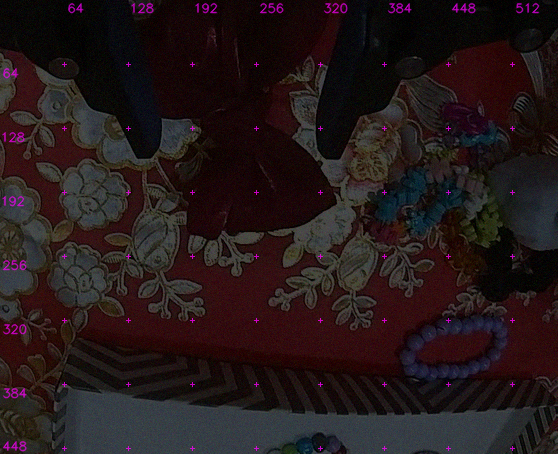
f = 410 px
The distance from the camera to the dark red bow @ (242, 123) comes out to 143 millimetres.
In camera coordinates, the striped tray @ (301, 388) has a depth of 184 millimetres.
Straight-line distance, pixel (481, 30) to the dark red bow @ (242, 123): 88 millimetres.
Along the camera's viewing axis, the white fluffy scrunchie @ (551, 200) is 162 millimetres out.
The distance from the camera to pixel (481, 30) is 75 millimetres.
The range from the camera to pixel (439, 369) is 227 millimetres.
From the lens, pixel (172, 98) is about 135 millimetres away.
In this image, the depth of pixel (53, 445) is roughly 141 millimetres.
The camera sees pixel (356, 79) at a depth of 87 millimetres.
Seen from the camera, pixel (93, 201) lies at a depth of 156 millimetres.
